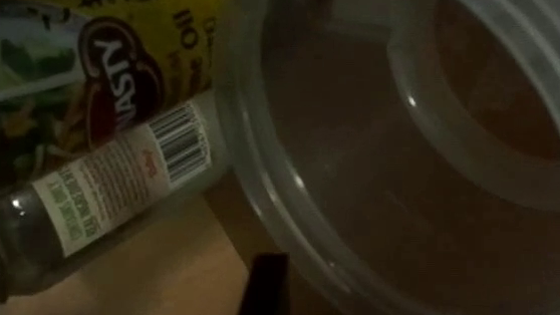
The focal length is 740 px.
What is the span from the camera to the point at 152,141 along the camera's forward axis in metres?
0.29

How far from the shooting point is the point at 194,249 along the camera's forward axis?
381mm

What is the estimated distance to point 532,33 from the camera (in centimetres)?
12.5

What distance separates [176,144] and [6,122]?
10.2cm

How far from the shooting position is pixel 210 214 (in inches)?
15.31

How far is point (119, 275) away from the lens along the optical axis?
1.180 feet

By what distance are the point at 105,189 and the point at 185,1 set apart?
83mm

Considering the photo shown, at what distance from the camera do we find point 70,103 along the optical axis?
0.22 m

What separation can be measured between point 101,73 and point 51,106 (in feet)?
0.06

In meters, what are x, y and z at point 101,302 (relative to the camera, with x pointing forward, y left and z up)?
(0.353, 0.084, -0.069)

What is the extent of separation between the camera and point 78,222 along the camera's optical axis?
0.28 meters

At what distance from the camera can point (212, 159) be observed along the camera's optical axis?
320mm

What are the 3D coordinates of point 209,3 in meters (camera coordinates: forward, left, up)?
(0.246, 0.023, 0.050)

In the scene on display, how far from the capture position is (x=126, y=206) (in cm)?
29.4

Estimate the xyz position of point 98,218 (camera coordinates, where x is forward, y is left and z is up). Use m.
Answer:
(0.285, 0.068, -0.023)
